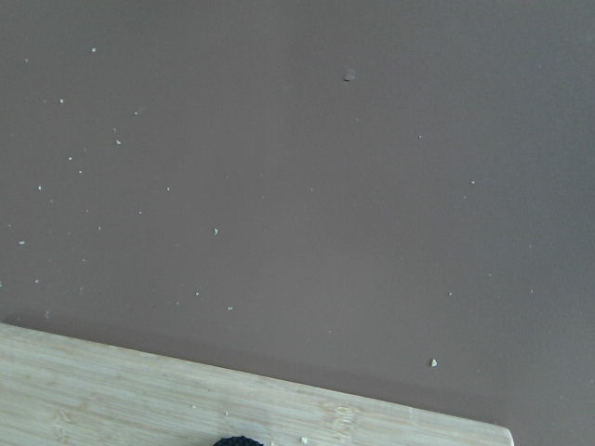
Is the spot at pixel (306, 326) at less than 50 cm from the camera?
yes

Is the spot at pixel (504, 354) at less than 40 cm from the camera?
yes

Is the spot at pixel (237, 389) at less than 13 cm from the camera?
no

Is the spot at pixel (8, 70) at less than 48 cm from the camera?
yes

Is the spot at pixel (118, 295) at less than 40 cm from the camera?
yes

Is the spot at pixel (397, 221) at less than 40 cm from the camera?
yes

